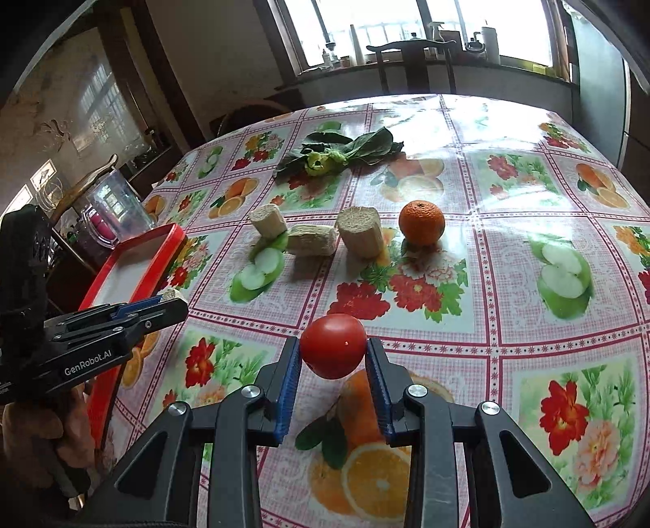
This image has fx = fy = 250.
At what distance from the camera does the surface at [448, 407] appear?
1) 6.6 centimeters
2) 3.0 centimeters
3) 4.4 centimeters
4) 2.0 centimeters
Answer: 1)
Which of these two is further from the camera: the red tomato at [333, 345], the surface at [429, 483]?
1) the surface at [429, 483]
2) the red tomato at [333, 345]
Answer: 2)
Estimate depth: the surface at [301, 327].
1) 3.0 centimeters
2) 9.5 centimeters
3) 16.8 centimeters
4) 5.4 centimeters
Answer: 3)
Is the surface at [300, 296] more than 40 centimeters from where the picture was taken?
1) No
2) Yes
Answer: 1)
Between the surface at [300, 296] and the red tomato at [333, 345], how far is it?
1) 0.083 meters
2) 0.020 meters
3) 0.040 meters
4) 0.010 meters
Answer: 1)
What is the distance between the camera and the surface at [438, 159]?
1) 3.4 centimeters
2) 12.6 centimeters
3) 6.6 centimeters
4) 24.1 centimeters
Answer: 4)
